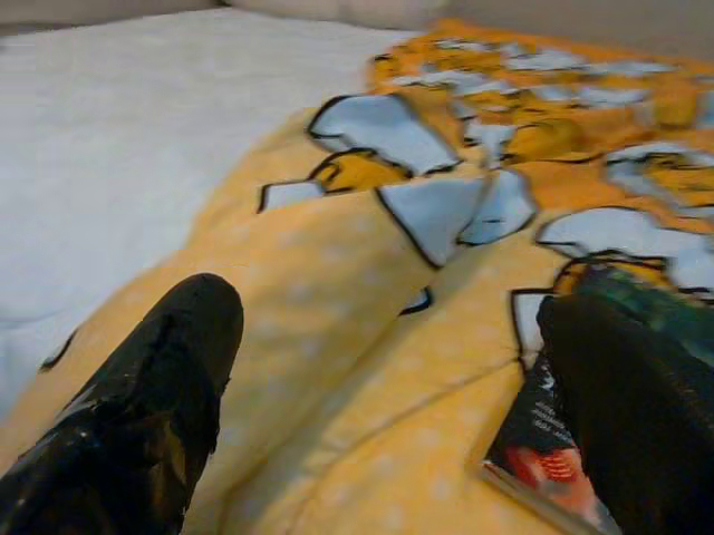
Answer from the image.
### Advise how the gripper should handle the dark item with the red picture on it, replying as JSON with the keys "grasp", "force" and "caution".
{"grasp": "close the fingers on opposite edges", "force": "gentle but firm", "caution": "avoid pinching the fabric underneath"}

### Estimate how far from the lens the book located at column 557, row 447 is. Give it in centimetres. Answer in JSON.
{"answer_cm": 22.7}

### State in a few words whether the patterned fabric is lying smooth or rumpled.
Rumpled, with soft folds

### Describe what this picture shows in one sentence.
Two dark gripper fingers reach over a yellow and orange patterned cloth on a white surface, with a dark, book-like item bearing a red picture beside the right finger.

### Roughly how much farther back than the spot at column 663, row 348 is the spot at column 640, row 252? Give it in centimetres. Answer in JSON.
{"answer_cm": 29.2}

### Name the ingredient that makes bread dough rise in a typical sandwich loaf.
Yeast

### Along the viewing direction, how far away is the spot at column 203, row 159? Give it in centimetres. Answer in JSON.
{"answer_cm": 49.0}

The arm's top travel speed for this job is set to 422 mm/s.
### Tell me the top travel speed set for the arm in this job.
The arm's top travel speed is set to 422 mm/s.

